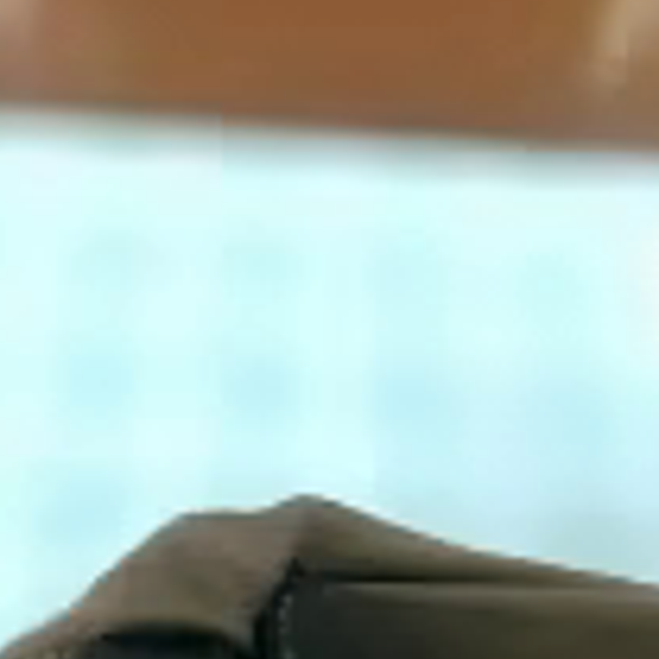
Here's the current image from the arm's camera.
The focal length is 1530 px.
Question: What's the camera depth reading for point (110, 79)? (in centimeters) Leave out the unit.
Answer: 79.8

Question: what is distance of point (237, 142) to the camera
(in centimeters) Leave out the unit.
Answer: 78.3

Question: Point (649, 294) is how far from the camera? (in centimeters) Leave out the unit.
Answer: 75.8

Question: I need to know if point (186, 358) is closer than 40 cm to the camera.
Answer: No

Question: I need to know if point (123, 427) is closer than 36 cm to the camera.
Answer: No

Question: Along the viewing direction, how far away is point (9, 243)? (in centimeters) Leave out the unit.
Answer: 73.7

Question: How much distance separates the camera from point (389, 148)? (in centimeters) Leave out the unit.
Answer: 78.9

